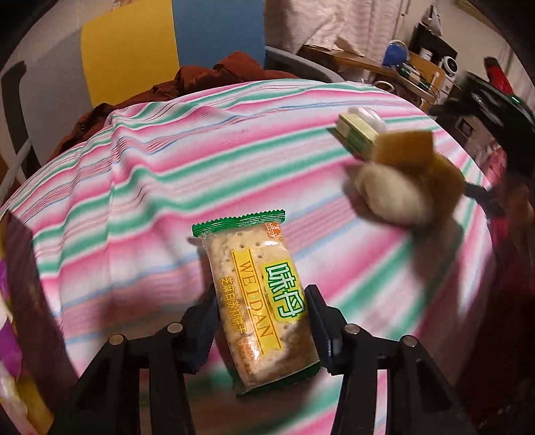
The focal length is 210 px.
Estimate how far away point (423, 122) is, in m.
0.353
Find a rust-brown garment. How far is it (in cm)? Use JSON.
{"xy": [213, 77], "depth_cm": 33.2}
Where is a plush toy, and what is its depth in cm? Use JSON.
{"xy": [408, 181], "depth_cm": 15.1}
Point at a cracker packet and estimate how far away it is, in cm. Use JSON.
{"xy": [259, 294], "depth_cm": 9.9}
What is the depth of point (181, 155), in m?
0.198
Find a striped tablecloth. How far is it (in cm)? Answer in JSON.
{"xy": [140, 173], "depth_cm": 16.4}
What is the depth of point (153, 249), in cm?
13.9
